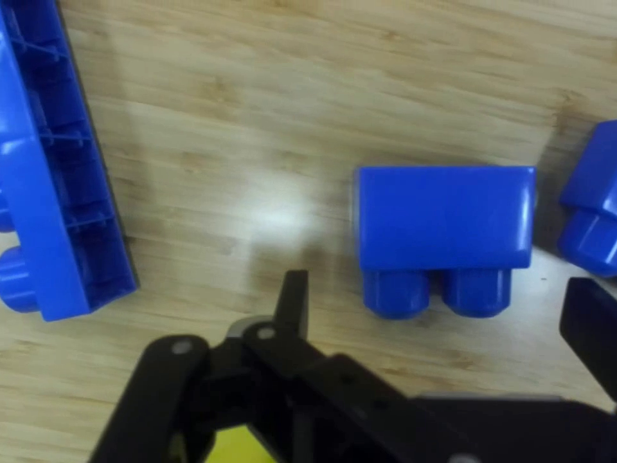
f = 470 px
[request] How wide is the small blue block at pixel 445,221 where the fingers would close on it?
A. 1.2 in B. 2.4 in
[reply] B.
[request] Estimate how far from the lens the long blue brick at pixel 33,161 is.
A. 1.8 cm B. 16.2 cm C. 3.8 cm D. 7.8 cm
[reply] B.
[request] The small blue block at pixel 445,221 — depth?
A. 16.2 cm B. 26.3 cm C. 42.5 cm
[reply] A.
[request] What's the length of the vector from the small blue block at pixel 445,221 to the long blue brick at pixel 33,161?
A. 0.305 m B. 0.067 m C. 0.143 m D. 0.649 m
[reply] C.
